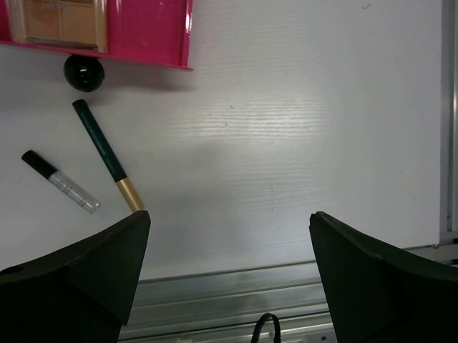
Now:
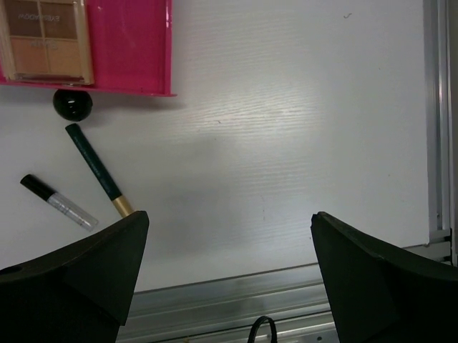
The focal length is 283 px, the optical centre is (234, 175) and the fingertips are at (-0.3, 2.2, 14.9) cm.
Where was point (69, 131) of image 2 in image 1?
[76, 107]
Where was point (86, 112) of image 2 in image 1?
[96, 84]
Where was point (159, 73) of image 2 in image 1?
[176, 45]
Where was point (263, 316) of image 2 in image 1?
[268, 313]
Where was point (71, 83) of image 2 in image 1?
[84, 50]
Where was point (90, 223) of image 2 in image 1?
[92, 205]
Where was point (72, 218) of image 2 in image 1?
[73, 198]
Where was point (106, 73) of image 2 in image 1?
[121, 45]
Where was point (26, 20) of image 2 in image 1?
out of view
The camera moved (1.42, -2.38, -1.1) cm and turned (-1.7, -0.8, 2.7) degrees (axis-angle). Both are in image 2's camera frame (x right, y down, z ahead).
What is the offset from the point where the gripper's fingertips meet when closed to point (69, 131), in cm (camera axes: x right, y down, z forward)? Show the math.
In image 1: (76, 107)
Lens distortion: small
Without the rotation = (76, 107) rotated by (1.7, 0.8, -2.7) degrees = (77, 106)
Parallax in y = 106 - 131 = -25 px
Pixels from centre = 106 - 175 = -69 px
Depth = (focal length × move down - pixels from centre × move ahead) / parallax = (283 × (-2.38) - (-69) × (-1.1)) / (-25) = (-673.54 - 75.9) / (-25) = -749.44 / (-25) = 30.0 cm
Right of the camera ≈ -17.7 cm
Down from the camera ≈ -4.7 cm
Offset = (right, down, depth) - fingertips = (-17.7, -4.7, 30.0) - (-0.3, 2.2, 14.9) = (-17.4, -6.9, 15.1) cm
Between the fingers? no
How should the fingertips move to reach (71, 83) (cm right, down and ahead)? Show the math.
In image 1: (84, 50)
Lens distortion: small
Without the rotation = (84, 50) rotated by (1.7, 0.8, -2.7) degrees = (81, 48)
Parallax in y = 48 - 83 = -35 px
Pixels from centre = 48 - 175 = -127 px
Depth = (focal length × move down - pixels from centre × move ahead) / parallax = (283 × (-2.38) - (-127) × (-1.1)) / (-35) = (-673.54 - 139.7) / (-35) = -813.24 / (-35) = 23.2 cm
Right of the camera ≈ -13.5 cm
Down from the camera ≈ -7.6 cm
Offset = (right, down, depth) - fingertips = (-13.5, -7.6, 23.2) - (-0.3, 2.2, 14.9) = (-13.2, -9.8, 8.3) cm
Between the fingers? no
